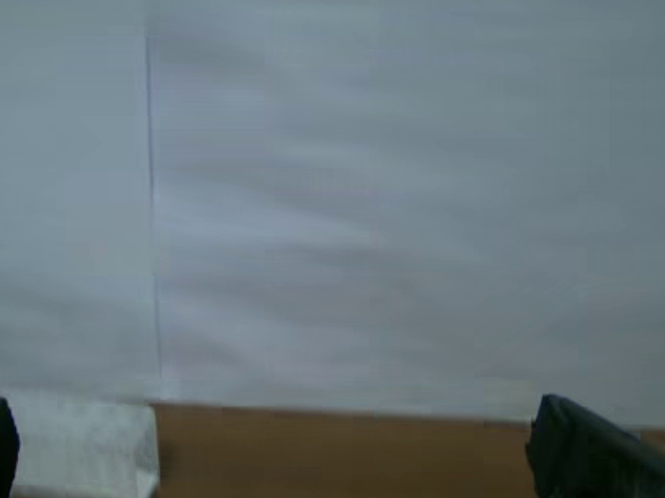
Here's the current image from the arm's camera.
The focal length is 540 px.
Operator: Next: the surface at (x=605, y=444) or the surface at (x=610, y=126), which is closer to the camera?
Robot: surface at (x=605, y=444)
Operator: Does the surface at (x=484, y=234) fall at a range of less than 420 millimeters from the camera?
Robot: No.
Operator: What is the distance between the camera and the surface at (x=209, y=185) in millimeters? Digits only.
Robot: 579
Operator: Please report the distance between the lens and the surface at (x=290, y=177). Report lengths in millimeters. Digits only.
Robot: 577
